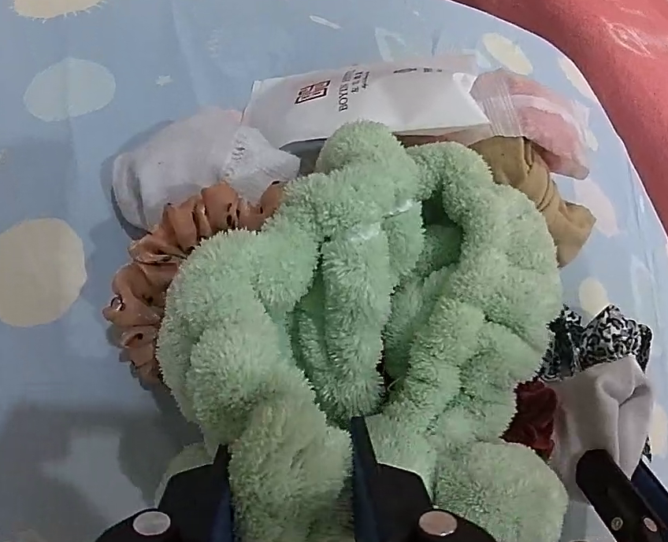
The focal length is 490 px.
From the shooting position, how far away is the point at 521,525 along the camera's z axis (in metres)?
0.12

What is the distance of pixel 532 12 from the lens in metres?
0.46

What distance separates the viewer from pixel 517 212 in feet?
0.48

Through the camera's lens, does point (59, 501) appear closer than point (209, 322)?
No

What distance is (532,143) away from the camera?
0.19m

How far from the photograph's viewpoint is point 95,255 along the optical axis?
0.572ft

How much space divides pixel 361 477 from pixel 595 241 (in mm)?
268

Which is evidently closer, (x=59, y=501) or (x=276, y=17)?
(x=59, y=501)

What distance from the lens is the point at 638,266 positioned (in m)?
0.30

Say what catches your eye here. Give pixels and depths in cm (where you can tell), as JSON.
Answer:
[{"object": "peach pleated scrunchie", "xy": [167, 275]}, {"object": "mint-green fleece headband", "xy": [356, 330], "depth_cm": 12.8}, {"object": "tan knotted cloth", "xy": [545, 189], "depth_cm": 20.3}, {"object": "white knit sock", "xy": [175, 173], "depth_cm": 15.5}, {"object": "flat white printed packet", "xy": [372, 98], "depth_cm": 19.0}]

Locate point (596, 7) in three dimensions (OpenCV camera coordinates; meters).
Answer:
(0.295, -0.294, 0.422)

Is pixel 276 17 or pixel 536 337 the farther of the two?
pixel 276 17

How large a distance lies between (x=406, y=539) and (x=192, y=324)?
2.65 inches

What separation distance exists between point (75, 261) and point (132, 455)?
0.257 feet

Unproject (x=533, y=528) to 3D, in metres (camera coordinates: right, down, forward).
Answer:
(0.061, 0.075, 0.121)

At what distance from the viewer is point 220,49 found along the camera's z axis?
24.6 centimetres

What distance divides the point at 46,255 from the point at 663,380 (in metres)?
0.36

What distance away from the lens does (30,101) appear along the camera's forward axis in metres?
0.19
